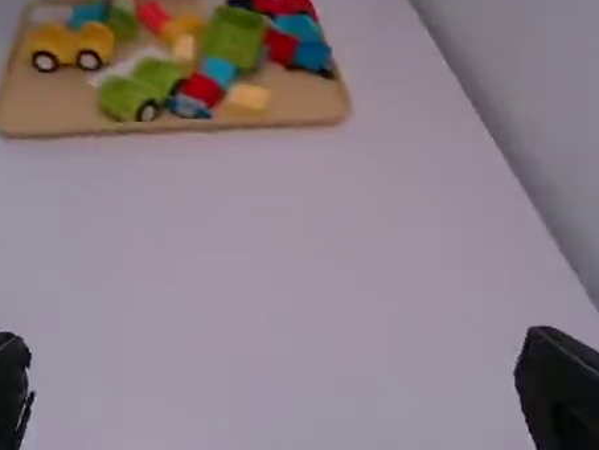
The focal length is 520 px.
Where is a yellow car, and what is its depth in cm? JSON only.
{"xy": [54, 45], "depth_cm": 58.1}
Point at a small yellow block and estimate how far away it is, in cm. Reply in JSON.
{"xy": [251, 98], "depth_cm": 55.2}
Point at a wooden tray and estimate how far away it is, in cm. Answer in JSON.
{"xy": [35, 105], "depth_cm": 54.5}
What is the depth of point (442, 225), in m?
0.481
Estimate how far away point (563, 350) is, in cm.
8.2
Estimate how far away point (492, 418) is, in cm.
36.4
